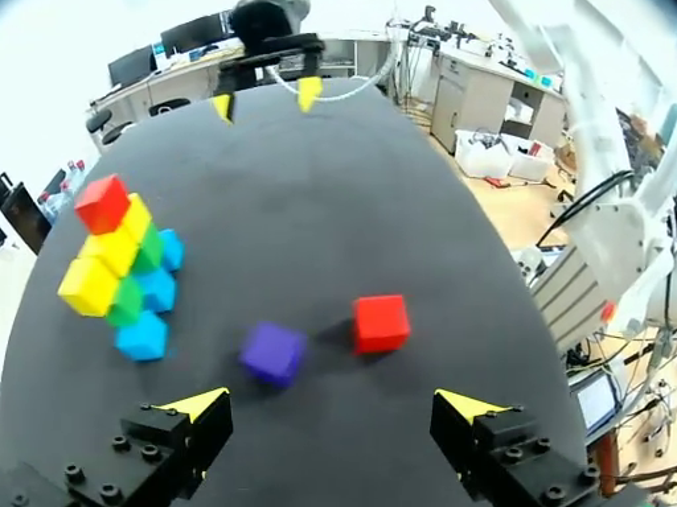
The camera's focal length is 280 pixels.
Is the loose red cube near (382,324) small enough across to fit between gripper fingers set to 1.7 centimetres? Write 1 for yes and 0 for no.
Answer:
0
In the picture, is the purple cube near (274,350) further left or further right than the loose red cube near (382,324)?
Answer:
Left.
